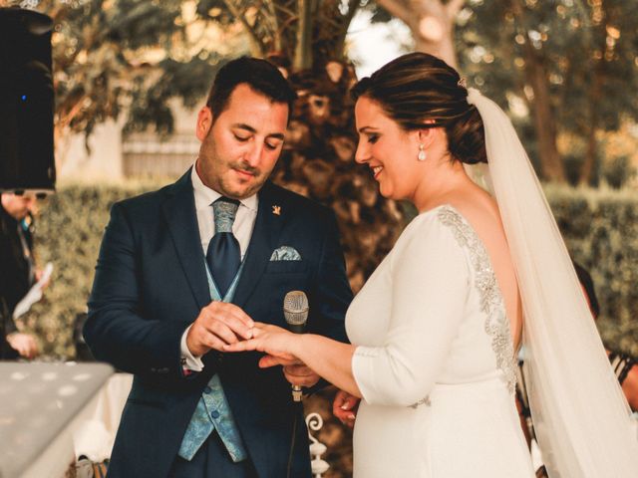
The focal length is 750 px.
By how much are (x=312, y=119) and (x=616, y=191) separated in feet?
20.2

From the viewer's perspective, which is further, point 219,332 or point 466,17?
point 466,17

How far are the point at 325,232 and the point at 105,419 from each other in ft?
7.83

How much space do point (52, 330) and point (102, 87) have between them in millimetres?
3196

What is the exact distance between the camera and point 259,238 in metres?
2.38

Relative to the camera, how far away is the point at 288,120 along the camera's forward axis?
8.16 feet

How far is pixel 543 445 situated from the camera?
8.05 feet

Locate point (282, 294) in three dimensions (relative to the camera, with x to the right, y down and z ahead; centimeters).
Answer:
(-12, 18, 237)

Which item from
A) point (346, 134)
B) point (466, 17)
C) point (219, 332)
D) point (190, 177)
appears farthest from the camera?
point (466, 17)

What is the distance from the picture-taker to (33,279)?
5344mm

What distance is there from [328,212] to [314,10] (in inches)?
61.0

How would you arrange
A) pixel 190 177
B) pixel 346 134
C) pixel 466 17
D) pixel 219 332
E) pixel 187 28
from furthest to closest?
pixel 466 17, pixel 187 28, pixel 346 134, pixel 190 177, pixel 219 332

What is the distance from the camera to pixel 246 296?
2.31 m

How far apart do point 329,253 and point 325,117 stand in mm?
1358

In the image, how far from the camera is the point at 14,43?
9.86 feet

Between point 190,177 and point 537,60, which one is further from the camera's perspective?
point 537,60

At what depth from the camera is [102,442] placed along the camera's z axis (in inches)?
147

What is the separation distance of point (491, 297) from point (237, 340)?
71cm

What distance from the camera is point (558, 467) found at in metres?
2.37

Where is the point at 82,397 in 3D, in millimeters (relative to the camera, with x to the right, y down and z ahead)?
(-632, 424, 1990)

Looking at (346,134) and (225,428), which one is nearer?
(225,428)

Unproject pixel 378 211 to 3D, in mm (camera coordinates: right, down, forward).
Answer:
(300, -138, 3766)

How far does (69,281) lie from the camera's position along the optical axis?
31.2ft
